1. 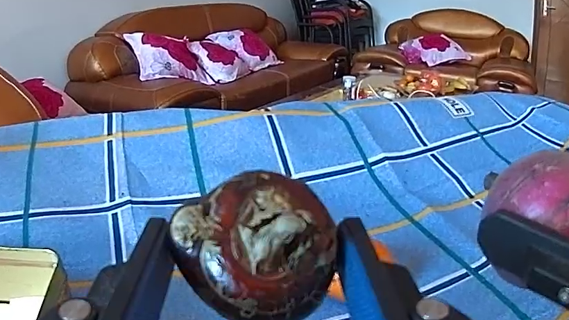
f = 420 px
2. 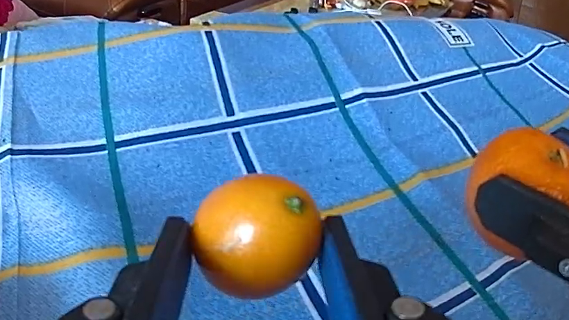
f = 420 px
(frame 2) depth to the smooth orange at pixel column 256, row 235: 101 millimetres
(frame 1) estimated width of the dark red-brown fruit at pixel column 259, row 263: 40 millimetres
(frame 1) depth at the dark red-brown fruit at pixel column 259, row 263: 95 millimetres
